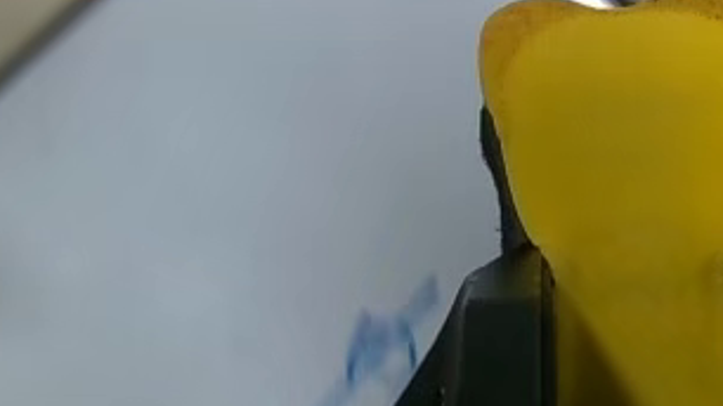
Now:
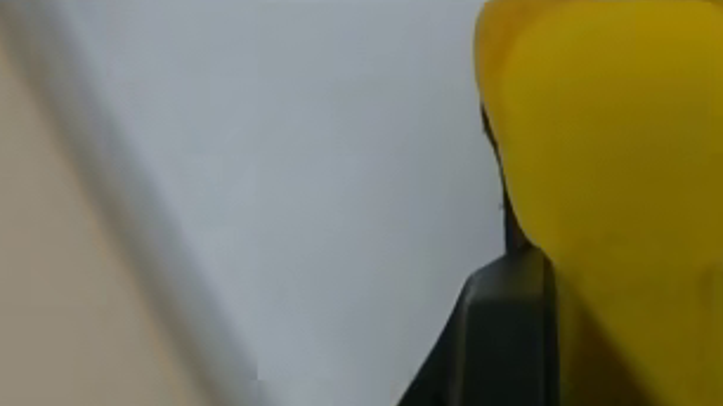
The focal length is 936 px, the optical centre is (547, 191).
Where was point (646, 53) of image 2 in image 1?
moved
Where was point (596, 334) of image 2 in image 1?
moved
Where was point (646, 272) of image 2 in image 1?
moved
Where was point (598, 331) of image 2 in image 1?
moved
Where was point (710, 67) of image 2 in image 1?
moved
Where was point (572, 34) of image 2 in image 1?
moved
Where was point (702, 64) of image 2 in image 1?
moved
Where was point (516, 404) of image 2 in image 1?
on the gripper
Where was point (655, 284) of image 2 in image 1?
moved
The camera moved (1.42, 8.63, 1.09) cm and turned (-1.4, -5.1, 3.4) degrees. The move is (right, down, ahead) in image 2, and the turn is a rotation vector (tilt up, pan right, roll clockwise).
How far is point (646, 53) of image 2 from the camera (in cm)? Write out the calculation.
In image 1: it moved, so can't triangulate
Estimated depth ≈ 9.9 cm
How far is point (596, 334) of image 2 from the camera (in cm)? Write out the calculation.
In image 1: it moved, so can't triangulate
Estimated depth ≈ 9.5 cm
